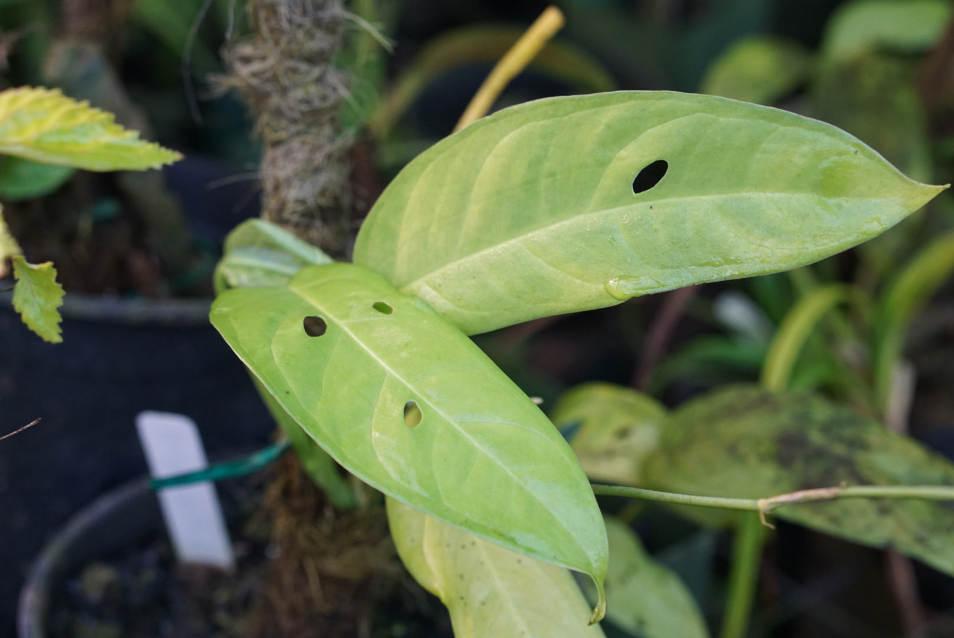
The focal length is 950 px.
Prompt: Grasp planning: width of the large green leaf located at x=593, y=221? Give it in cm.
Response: approx. 6.2 centimetres

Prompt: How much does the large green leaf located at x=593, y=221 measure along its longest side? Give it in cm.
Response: approx. 18.3 centimetres

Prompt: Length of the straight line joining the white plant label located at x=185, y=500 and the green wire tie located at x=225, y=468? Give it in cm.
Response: approx. 8.2 centimetres

